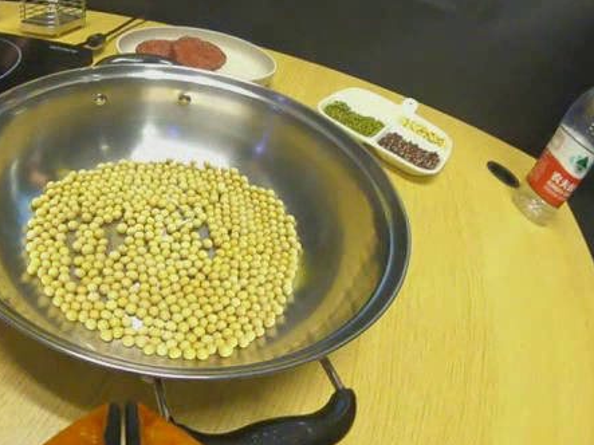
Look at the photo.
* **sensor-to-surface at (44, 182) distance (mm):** 246
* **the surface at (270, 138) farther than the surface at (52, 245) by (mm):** 101
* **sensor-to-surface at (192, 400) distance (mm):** 201
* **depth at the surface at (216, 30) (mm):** 668
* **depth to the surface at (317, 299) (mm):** 248
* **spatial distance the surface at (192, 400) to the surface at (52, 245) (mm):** 130
